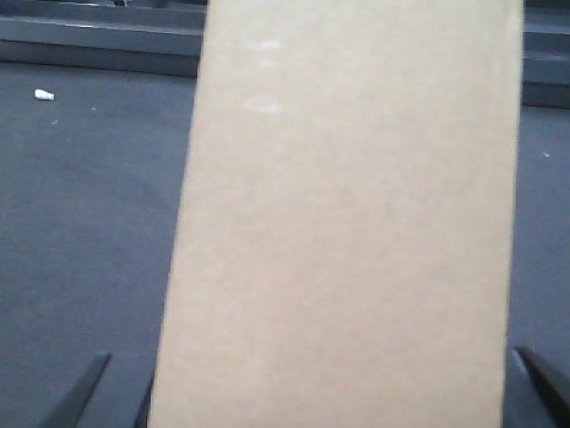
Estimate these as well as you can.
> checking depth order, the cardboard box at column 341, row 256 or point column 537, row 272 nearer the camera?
cardboard box at column 341, row 256
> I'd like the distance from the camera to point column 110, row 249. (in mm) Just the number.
681
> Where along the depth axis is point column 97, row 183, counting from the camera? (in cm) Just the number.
81.0
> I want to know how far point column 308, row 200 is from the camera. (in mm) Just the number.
83
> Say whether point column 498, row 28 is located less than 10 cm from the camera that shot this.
yes
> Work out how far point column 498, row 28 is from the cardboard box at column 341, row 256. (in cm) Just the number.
4.0
